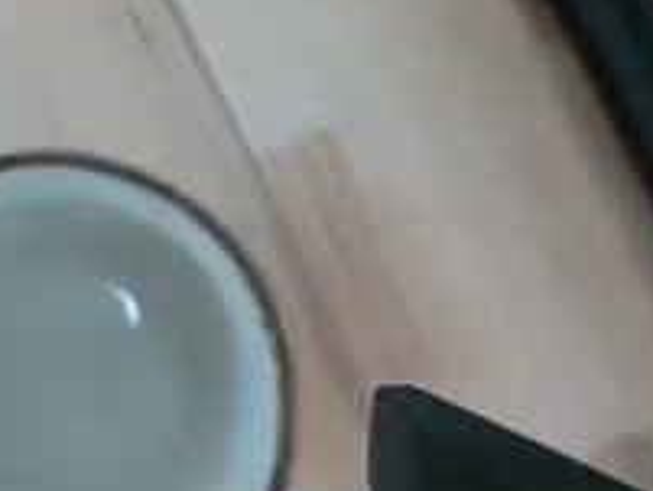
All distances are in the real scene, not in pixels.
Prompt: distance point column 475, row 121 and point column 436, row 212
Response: Approx. 2.9 cm

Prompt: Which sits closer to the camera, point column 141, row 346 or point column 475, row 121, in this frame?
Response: Point column 141, row 346

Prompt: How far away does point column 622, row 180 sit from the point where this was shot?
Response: Approx. 33.4 cm

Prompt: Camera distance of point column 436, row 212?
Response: Approx. 32.3 cm

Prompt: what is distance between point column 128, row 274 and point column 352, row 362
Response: Approx. 13.7 cm

